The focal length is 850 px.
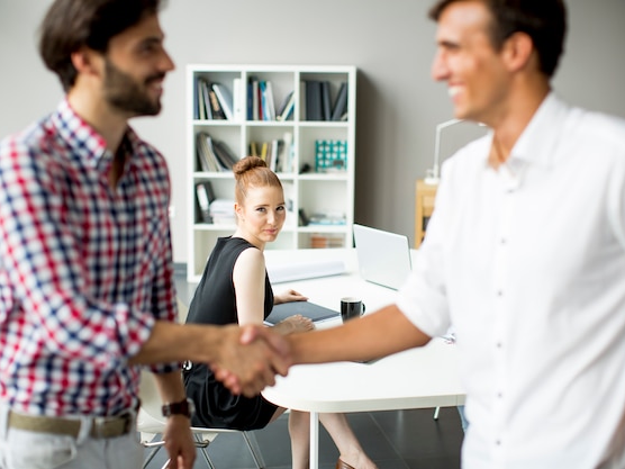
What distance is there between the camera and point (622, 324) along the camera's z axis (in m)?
1.52

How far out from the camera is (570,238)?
151 cm

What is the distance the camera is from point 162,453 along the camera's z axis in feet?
12.2

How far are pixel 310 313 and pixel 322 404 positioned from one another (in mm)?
777

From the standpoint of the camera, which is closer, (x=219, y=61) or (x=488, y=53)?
(x=488, y=53)

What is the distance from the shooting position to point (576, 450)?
1.56m

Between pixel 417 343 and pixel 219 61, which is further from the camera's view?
pixel 219 61

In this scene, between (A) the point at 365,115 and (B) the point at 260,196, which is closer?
(B) the point at 260,196

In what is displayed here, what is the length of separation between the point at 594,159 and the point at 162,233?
0.88 m

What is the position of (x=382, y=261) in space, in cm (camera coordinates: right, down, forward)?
(29, 11, 347)

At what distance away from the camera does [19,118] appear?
712cm

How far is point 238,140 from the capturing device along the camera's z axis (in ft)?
23.5

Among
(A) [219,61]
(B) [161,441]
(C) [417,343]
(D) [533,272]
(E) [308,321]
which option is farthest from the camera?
(A) [219,61]

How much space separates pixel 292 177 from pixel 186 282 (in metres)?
1.26

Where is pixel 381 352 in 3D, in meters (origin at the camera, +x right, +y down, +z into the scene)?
(0.15, 0.26, 1.86)

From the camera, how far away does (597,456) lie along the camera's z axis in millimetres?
1546

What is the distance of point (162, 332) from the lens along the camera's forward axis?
5.19ft

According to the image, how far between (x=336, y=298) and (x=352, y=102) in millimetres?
3743

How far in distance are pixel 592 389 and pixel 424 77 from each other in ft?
19.4

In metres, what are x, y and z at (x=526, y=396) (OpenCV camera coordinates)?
(0.40, 0.30, 1.58)

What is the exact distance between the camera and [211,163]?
701 centimetres

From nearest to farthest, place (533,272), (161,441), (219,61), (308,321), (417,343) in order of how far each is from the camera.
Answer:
1. (533,272)
2. (417,343)
3. (308,321)
4. (161,441)
5. (219,61)

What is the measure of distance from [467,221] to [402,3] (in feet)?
19.1
